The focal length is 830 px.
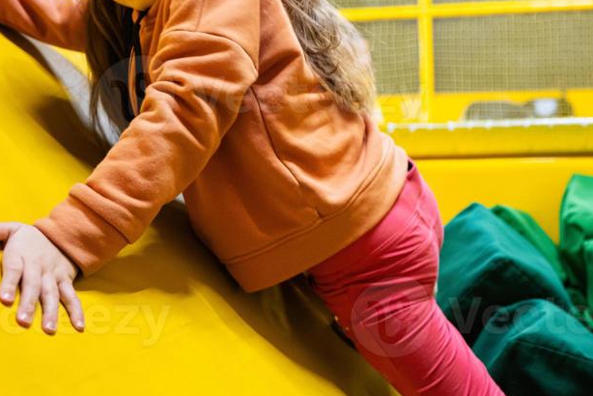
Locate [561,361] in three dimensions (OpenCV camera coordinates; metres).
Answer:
(0.37, 0.23, 1.14)

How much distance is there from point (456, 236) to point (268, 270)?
0.55 meters

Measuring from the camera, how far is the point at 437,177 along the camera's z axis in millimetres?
1881

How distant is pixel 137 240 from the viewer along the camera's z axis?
96cm

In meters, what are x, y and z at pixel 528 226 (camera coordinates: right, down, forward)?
(0.46, 0.06, 1.60)

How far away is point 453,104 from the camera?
15.1ft

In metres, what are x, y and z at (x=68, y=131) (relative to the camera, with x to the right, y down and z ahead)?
(-0.27, -0.08, 1.09)

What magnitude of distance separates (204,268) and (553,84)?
3.80 meters

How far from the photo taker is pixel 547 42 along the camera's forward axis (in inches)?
173

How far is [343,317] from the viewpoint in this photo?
3.63 ft

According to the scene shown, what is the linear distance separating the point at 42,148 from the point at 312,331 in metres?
0.40

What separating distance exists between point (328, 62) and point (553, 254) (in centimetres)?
81

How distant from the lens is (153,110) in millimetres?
867

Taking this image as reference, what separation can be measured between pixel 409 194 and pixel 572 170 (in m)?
0.86

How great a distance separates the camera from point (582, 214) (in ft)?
5.15

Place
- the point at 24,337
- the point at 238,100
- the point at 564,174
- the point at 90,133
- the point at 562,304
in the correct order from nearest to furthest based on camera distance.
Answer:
the point at 24,337
the point at 238,100
the point at 90,133
the point at 562,304
the point at 564,174

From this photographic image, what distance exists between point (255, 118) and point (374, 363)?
1.23ft

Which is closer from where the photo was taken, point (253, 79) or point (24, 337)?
point (24, 337)

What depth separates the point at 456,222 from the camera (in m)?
1.52

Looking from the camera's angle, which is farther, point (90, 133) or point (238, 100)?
point (90, 133)

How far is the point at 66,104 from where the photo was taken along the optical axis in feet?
3.79

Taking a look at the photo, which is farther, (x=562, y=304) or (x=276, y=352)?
(x=562, y=304)

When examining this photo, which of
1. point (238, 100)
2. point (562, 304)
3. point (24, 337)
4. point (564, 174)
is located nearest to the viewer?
point (24, 337)
